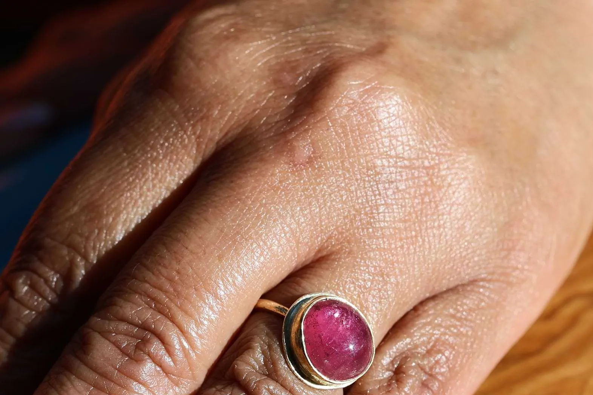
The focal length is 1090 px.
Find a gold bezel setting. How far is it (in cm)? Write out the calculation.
Position in the image: (300, 347)
Endpoints: (300, 297), (325, 388)
Apparent size = √((325 - 300)² + (388 - 297)²) = 94 px
Actual size ≈ 1.5 cm
Distance = focal length × actual size / apparent size = 1090 × 1.5 / 94 = 17.4 cm
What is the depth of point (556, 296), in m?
0.21
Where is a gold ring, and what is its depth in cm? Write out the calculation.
Position in the image: (324, 340)
Endpoints: (260, 299), (364, 372)
Apparent size = √((364 - 260)² + (372 - 299)²) = 127 px
Actual size ≈ 2.0 cm
Distance = focal length × actual size / apparent size = 1090 × 2.0 / 127 = 17.2 cm
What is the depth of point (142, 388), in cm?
16.8
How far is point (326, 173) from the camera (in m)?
0.18
